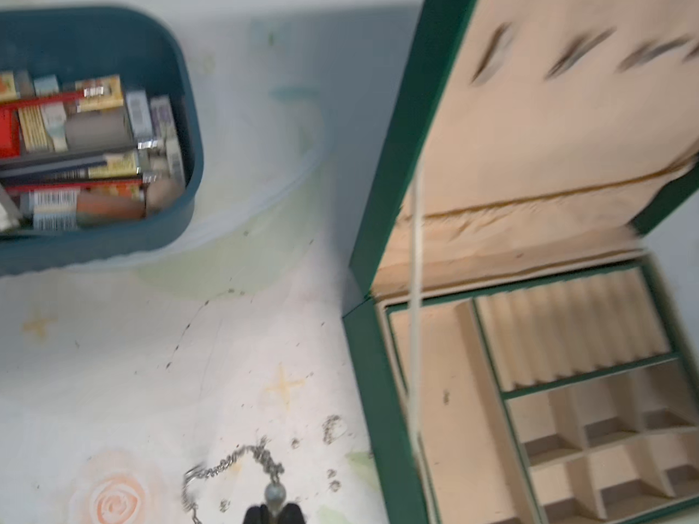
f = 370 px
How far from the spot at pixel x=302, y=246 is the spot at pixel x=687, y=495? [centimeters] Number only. 30.4
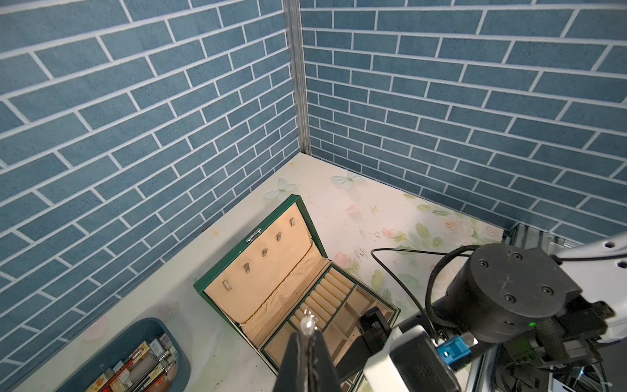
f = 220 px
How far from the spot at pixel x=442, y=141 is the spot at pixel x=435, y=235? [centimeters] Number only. 23.7
